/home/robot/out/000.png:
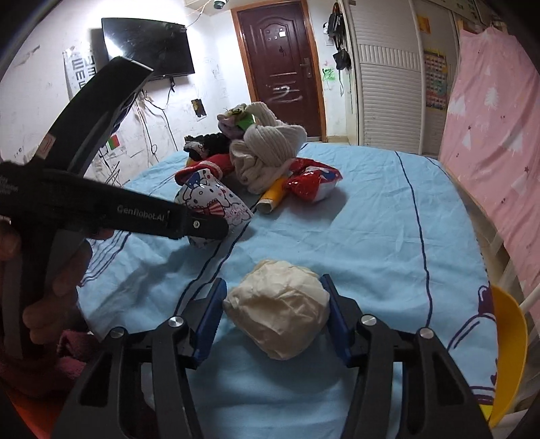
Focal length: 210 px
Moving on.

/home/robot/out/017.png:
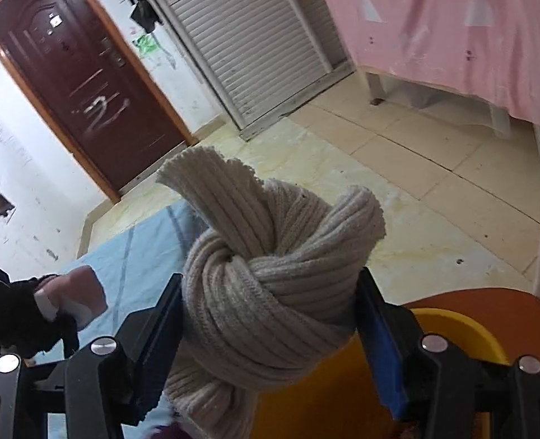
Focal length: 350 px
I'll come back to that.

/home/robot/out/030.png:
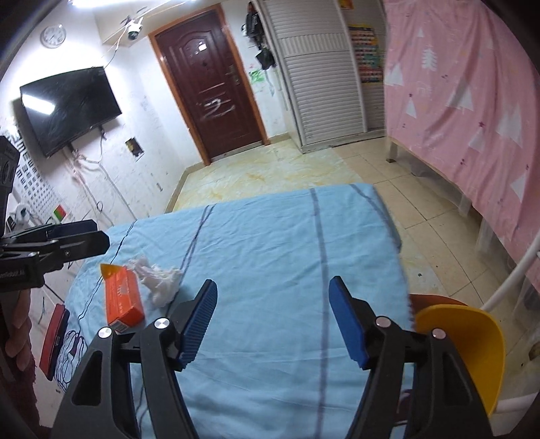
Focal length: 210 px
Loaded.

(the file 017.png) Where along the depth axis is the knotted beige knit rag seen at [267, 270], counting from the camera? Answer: 10.3 cm, roughly.
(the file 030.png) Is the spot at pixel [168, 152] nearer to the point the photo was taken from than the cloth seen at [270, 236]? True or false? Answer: False.
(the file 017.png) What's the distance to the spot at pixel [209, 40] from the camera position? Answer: Maybe 185.0 cm.
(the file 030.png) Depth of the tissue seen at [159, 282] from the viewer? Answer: 19.5 cm.
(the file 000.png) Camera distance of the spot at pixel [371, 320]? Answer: It's about 7.2 cm away.
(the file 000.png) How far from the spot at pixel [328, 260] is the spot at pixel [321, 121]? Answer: It comes to 264.1 cm.
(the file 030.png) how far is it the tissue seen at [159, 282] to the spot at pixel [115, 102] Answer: 186.9 cm
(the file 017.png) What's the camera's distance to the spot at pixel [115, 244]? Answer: 38.0 cm, roughly.
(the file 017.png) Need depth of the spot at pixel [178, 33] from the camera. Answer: 175.8 cm, roughly.
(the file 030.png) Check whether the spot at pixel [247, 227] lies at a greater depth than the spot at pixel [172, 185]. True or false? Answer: False.
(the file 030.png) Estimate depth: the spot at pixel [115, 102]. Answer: Close to 109.9 cm.
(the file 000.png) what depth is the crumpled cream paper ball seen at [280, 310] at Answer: That's 8.5 cm.
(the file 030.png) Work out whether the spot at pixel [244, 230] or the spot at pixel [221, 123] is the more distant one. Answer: The more distant is the spot at pixel [221, 123].
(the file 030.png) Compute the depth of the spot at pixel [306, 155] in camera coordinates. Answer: Around 201.3 cm.
